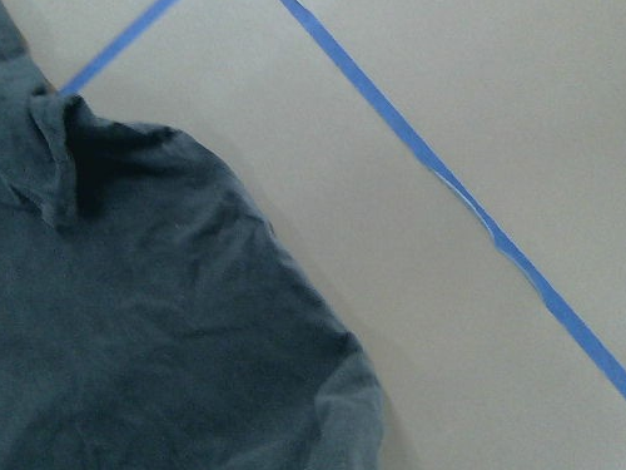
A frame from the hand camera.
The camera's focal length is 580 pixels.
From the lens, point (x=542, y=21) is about 341 mm away.
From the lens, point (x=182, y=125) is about 371 mm away.
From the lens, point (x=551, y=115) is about 337 mm away.
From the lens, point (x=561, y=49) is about 338 mm away.
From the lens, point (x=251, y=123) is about 364 mm away.
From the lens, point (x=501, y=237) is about 337 mm away.
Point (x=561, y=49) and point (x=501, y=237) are 115 mm apart.
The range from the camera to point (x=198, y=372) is 350 mm.
